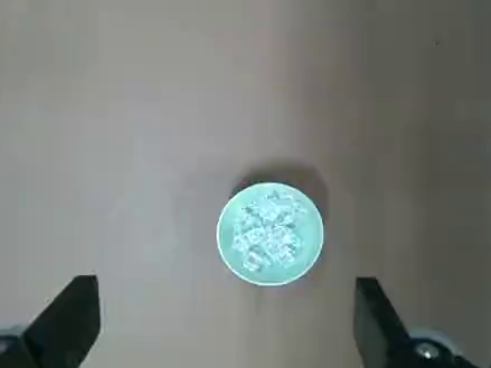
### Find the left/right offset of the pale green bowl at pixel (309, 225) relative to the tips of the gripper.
About 3.0 inches right, I think.

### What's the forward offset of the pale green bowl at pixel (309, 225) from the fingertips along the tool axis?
Roughly 16.0 inches ahead of the tips.

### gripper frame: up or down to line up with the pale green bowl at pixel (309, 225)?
The gripper should go down.

